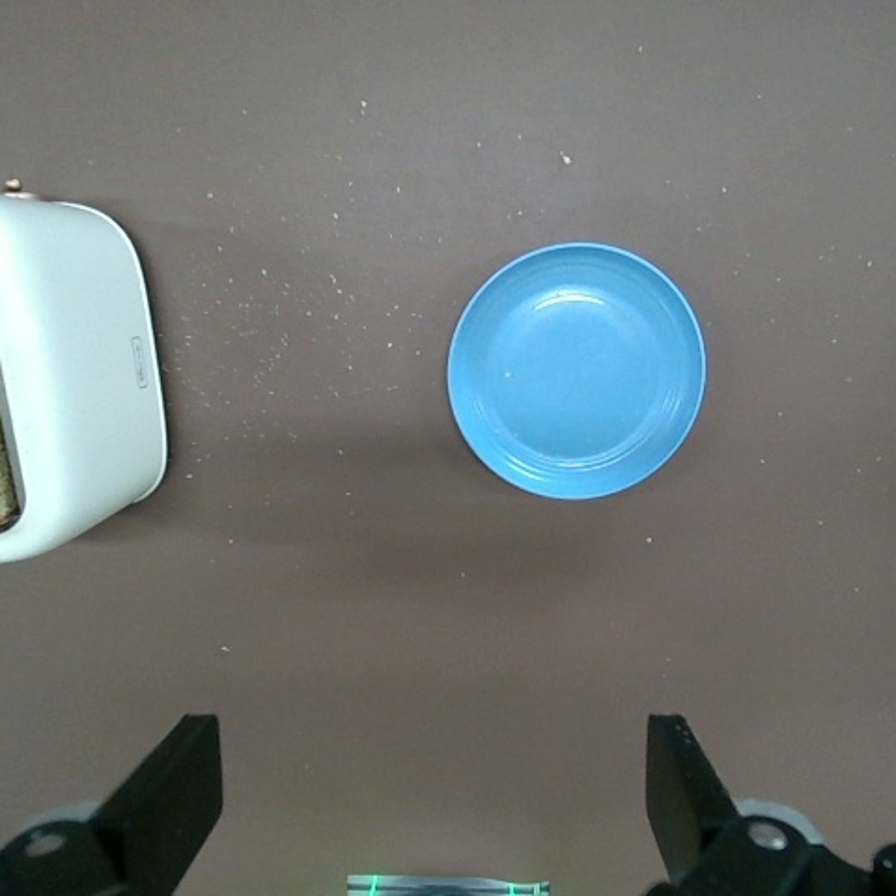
After a horizontal flip (left swapped with right), which half of the image would the toaster be in, right or left? right
Scanning the photo from its left edge to its right, does the centre come after or before the toaster? after
